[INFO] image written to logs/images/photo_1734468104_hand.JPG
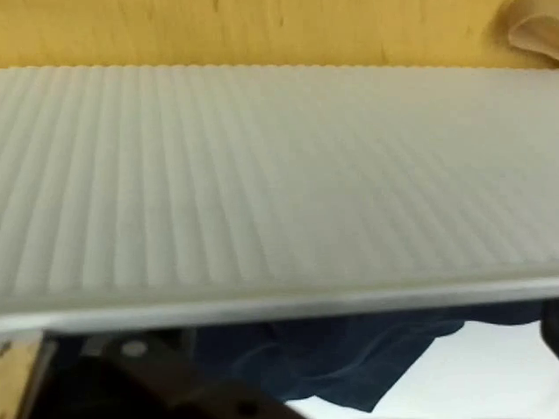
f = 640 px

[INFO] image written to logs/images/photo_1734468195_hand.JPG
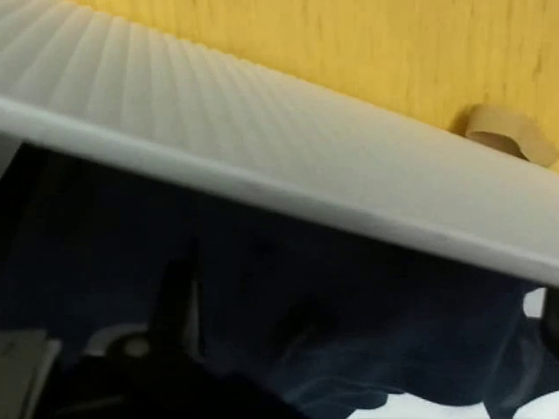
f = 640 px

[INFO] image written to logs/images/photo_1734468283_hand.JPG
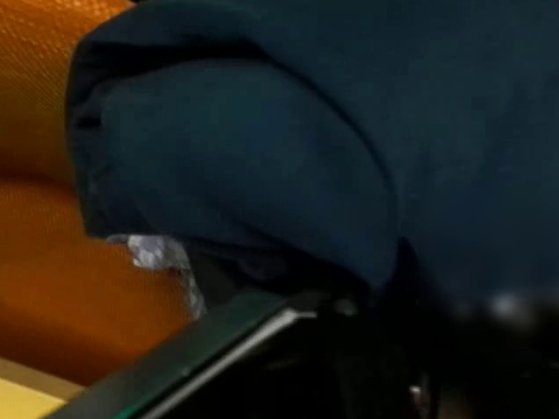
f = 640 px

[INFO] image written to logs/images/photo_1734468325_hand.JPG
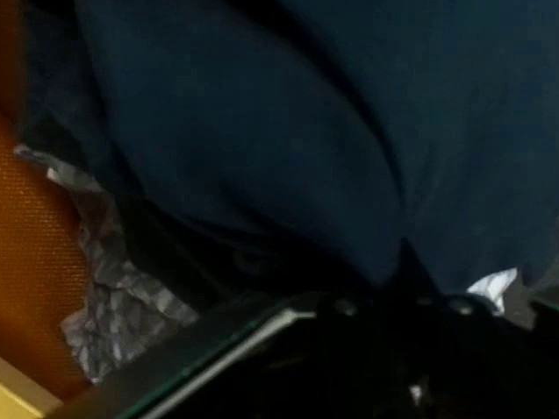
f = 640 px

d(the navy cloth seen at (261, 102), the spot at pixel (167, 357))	55 mm
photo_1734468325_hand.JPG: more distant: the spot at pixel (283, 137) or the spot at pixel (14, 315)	the spot at pixel (14, 315)
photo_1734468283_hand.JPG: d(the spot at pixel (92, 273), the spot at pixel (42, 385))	305 mm
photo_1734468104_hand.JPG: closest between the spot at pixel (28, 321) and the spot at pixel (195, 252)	the spot at pixel (28, 321)
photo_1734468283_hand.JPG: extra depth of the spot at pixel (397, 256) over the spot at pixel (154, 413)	56 mm
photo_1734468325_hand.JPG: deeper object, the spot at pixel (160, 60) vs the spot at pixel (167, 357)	the spot at pixel (160, 60)
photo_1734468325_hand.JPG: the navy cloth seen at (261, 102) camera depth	132 mm
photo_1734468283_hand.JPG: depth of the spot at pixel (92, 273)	736 mm
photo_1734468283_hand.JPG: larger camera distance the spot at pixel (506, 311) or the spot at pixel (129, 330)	the spot at pixel (129, 330)
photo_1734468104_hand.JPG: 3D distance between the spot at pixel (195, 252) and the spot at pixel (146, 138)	63 mm
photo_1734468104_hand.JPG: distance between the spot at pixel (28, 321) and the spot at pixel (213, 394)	39 mm
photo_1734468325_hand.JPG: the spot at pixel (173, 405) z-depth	97 mm
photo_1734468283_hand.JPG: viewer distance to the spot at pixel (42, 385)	439 mm
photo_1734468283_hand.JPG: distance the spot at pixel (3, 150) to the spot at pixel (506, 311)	515 mm
